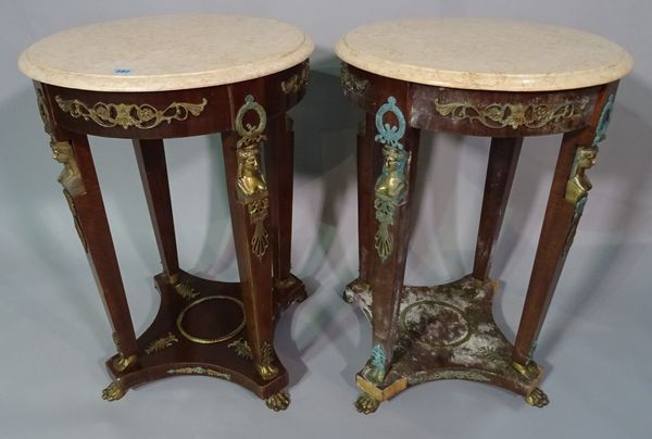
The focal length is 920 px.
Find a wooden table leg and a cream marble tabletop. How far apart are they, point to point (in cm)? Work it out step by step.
Wooden table leg: at (387, 234), depth ≈ 183.1 cm
Cream marble tabletop: at (164, 53), depth ≈ 174.5 cm
Gap in the image plane ≈ 55.1 cm
Depth gap = 183.1 - 174.5 = 8.6 cm
Straight-line distance = sqrt(gap in the image plane^2 + depth gap^2) = sqrt(55.1^2 + 8.6^2) = 55.8 cm
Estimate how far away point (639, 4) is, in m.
2.351
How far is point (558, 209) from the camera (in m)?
1.830
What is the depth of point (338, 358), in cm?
224.0
